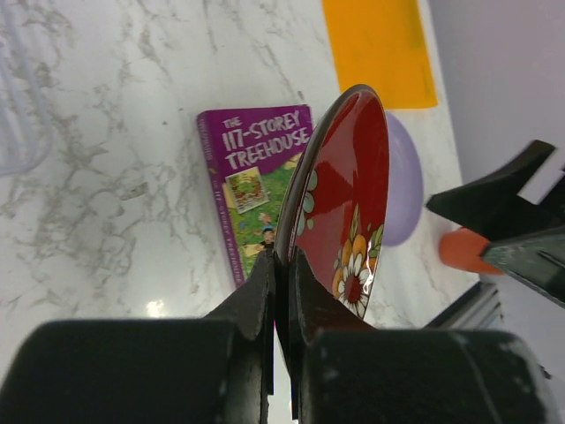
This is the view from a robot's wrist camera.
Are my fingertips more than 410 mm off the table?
no
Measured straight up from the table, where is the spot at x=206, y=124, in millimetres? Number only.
21
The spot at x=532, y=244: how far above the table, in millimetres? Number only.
241
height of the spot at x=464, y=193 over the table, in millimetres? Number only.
178
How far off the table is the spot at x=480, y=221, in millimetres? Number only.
179
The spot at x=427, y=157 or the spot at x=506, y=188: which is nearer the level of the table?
spot at x=427, y=157
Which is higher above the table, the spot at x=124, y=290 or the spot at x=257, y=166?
spot at x=257, y=166
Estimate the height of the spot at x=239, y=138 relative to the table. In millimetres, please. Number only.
25
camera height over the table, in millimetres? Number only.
315
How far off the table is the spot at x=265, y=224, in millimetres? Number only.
24
